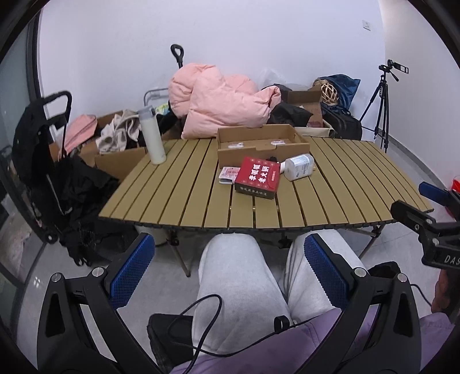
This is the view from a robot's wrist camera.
**Question:** Looking at the red box at x=256, y=178, how wide is it?
**Answer:** To fit around the red box at x=256, y=178, the fingers should spread 11.0 centimetres.

**Question:** Which object has the greater depth, the white flask at x=152, y=135 or the slatted table at x=184, y=190?
**Answer:** Of the two, the white flask at x=152, y=135 and the slatted table at x=184, y=190, the farther is the white flask.

**Question:** Can you tell how far the small pink packet at x=228, y=175 is from the camera?
**Answer:** The small pink packet at x=228, y=175 has a depth from the camera of 51.8 centimetres.

**Question:** How far would I have to move to get from the slatted table at x=184, y=190 to the red box at x=256, y=178 in a straight line?
**Answer:** The distance separating the slatted table at x=184, y=190 and the red box at x=256, y=178 is roughly 21.2 centimetres.

